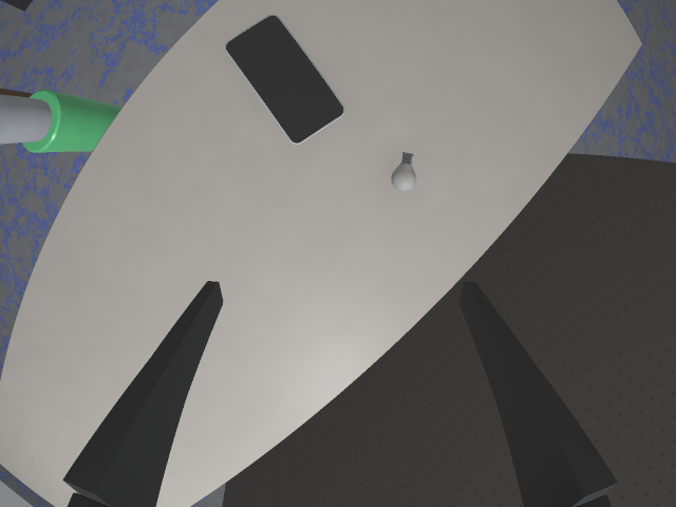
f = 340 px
Q: Can you tell which is nearer the fingertips, the surface at column 303, row 128 or the surface at column 333, row 54?
A: surface at column 303, row 128
Q: Is the gripper currently to the right of the phone near column 285, row 79, so that it must move left? (yes/no)
A: yes
Q: whats the distance to the bulb near column 404, row 174 from the gripper fingers
Give it in cm.
A: 27.3
Q: you're the gripper. is the surface at column 315, row 187 less than 19 cm from your fingertips? (yes/no)
A: no
